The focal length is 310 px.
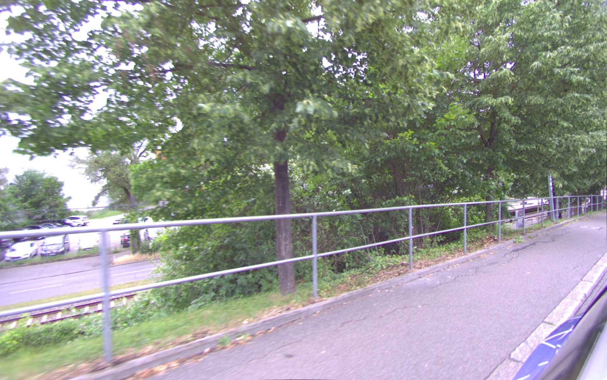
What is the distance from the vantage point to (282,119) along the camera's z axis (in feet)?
12.1

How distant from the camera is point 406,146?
7142 millimetres

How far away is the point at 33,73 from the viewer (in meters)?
3.32

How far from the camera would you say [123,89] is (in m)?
3.82

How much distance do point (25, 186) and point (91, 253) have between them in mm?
28026

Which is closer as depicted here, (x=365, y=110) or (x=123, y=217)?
(x=365, y=110)

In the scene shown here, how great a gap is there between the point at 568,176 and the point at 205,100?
16556 millimetres

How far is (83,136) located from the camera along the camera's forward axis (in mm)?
4427

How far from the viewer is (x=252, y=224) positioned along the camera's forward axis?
6.77m

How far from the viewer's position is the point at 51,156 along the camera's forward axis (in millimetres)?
4028

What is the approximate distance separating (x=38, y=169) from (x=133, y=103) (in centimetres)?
6167

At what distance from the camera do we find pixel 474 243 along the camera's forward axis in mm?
7190

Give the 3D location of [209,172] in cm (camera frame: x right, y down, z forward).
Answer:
(-137, -21, 479)

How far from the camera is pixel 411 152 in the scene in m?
7.29

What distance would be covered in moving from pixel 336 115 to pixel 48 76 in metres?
3.20

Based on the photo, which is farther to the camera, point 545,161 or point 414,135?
point 545,161

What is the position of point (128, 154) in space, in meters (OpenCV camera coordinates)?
(-2.70, -0.49, 4.97)

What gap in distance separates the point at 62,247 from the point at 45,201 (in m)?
21.4

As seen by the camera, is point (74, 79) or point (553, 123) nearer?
point (74, 79)

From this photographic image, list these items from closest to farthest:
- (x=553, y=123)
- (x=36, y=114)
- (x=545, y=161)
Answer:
(x=36, y=114) → (x=553, y=123) → (x=545, y=161)

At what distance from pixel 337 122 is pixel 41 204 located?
5902 cm

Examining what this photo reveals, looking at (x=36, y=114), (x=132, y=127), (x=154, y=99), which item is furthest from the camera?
(x=154, y=99)

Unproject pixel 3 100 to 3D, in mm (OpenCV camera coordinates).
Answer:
(-2828, -785, 2997)
